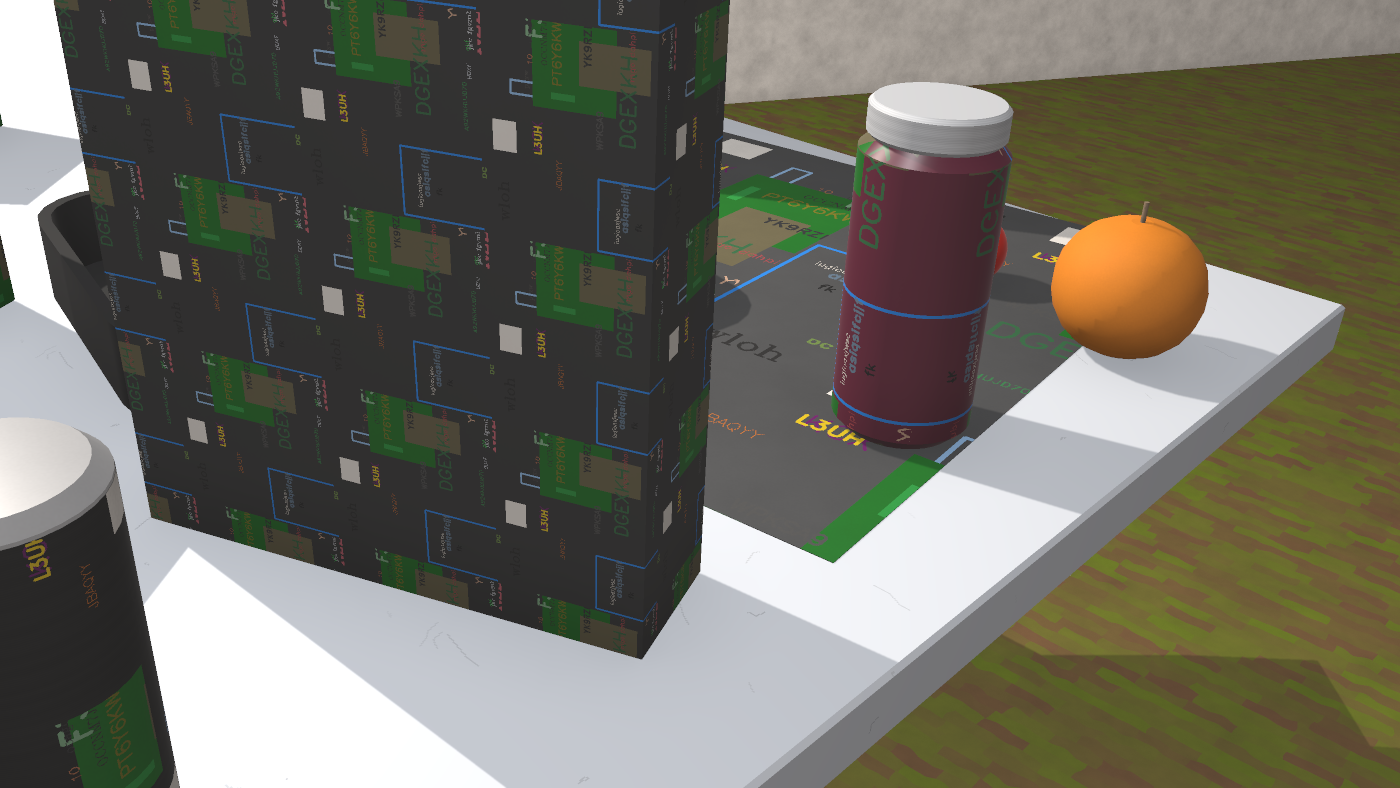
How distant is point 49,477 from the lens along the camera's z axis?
28.0cm

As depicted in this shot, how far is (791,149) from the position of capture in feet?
3.064

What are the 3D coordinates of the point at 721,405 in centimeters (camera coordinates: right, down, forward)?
(1.0, 0.5, 59.7)

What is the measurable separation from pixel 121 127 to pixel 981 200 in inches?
12.24

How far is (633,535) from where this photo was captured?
41.7 centimetres

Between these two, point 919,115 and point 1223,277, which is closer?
point 919,115

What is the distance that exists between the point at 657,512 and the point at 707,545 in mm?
83

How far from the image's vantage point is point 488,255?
1.279 feet

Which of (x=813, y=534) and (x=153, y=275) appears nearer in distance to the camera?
(x=153, y=275)

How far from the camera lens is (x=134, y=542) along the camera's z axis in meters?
0.486

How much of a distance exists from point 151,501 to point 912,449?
0.310 m

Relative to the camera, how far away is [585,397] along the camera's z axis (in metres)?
0.400

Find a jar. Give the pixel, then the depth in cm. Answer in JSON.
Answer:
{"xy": [920, 261], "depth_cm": 52.2}

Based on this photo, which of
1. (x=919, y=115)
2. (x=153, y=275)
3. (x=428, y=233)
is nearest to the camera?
(x=428, y=233)

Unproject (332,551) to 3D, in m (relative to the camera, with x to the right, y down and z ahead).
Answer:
(-0.132, 0.057, 0.471)

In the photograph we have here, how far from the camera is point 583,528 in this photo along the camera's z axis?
1.388ft

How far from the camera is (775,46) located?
10.522ft

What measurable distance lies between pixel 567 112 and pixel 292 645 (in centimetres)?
20.6
